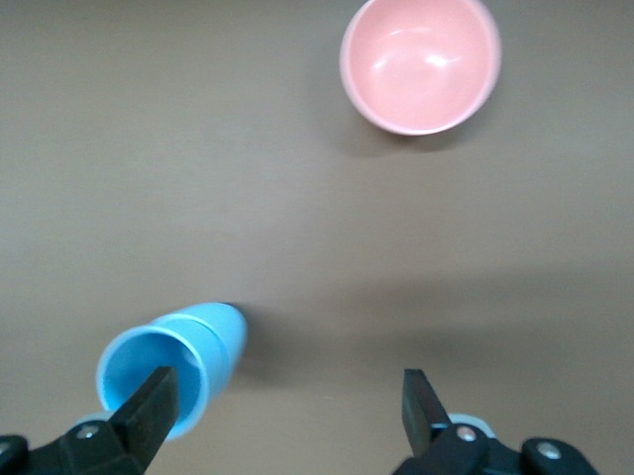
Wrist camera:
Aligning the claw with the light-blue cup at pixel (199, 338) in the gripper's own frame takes 0.076 metres left and 0.026 metres down.
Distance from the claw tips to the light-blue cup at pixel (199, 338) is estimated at 0.139 metres.
